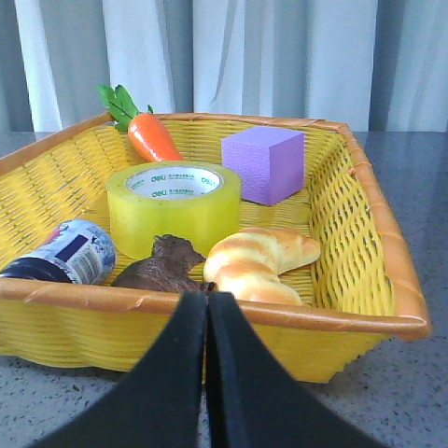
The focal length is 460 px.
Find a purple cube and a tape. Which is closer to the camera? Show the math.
Purple cube: pixel (264, 163), depth ≈ 43.0 cm
Tape: pixel (174, 208), depth ≈ 32.6 cm
Compare the depths: 32.6 < 43.0
Closer: tape
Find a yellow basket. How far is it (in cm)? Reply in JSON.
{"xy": [33, 322], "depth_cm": 22.3}
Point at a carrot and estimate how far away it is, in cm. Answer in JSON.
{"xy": [148, 131], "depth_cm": 50.4}
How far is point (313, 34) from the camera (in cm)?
68.7
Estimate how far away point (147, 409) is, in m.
0.066
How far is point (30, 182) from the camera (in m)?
0.383
